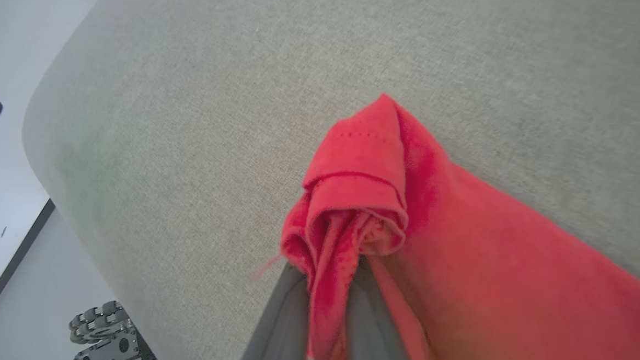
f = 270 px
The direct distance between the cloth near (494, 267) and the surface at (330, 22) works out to 8.7 in.
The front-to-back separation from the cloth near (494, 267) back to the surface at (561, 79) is 1.2 in.
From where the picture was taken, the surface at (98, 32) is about 14.7 in away.
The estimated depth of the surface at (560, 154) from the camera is 6.0 in.
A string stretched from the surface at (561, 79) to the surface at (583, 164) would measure 2.3 in.
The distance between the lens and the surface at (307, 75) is 8.7 in.
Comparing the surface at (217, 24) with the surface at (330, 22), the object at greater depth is the surface at (217, 24).
